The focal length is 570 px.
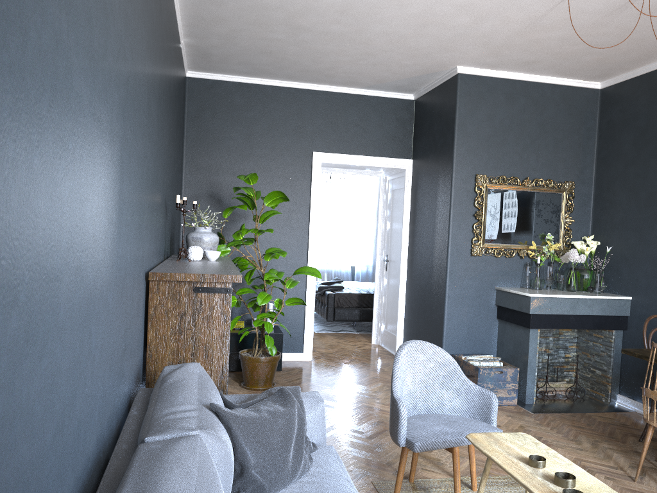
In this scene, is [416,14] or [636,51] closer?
[416,14]

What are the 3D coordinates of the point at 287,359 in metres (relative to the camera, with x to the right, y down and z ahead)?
(-0.44, 1.13, 6.19)

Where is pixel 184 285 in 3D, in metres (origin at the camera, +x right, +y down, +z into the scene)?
(-0.72, 0.15, 2.85)

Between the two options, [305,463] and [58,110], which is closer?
[58,110]

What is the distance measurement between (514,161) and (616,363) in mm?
2059

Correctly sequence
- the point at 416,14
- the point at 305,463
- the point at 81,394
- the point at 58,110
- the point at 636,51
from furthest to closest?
the point at 636,51 → the point at 416,14 → the point at 305,463 → the point at 81,394 → the point at 58,110

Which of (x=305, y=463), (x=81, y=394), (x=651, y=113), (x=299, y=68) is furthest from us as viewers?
(x=299, y=68)

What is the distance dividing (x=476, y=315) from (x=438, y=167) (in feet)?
4.90

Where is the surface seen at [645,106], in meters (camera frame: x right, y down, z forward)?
(2.78, -1.31, 5.00)

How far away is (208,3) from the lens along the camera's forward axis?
406 centimetres

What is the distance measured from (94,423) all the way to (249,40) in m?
3.93

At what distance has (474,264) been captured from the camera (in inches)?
213

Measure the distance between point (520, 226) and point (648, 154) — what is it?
1.23 meters

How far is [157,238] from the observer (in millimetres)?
3390

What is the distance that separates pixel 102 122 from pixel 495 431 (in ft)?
8.06

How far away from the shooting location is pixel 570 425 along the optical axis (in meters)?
4.44

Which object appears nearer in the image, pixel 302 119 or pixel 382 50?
pixel 382 50

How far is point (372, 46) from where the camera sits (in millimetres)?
4813

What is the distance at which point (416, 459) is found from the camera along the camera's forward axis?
3225 millimetres

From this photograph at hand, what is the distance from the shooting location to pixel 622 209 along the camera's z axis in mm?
5228

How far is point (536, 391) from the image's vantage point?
514 cm

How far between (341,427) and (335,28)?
303 centimetres

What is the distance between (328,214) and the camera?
10846mm
